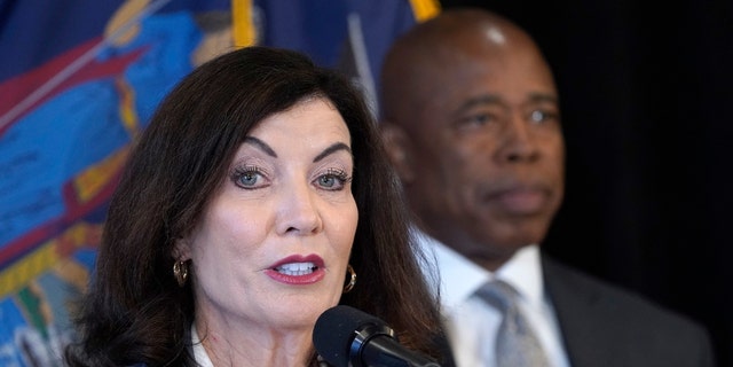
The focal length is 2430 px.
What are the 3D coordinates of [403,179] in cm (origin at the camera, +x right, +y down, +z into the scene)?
(8, -1, 529)

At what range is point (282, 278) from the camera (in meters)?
3.52

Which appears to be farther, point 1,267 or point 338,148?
point 1,267

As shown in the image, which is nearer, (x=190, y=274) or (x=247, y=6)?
(x=190, y=274)

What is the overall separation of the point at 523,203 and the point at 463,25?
475 millimetres

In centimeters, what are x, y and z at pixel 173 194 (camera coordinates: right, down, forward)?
(-28, 2, 359)

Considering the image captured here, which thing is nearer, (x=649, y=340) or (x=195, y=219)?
(x=195, y=219)

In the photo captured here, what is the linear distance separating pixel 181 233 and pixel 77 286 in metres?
1.00

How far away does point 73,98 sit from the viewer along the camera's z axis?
4601mm

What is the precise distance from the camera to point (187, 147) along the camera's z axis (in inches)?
140

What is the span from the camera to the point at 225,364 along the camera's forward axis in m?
3.68

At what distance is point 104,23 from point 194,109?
1.13m

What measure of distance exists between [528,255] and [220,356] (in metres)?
1.65

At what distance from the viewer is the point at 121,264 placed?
3.72 meters

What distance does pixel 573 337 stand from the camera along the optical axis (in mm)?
5046

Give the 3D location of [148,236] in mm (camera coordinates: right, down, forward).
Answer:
(-327, 80, 3647)

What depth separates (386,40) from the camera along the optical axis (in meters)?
5.43

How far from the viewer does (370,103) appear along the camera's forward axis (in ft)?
14.0

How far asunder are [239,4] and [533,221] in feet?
2.57

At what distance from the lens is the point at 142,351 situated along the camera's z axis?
3.65m

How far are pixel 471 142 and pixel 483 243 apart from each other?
0.22 metres
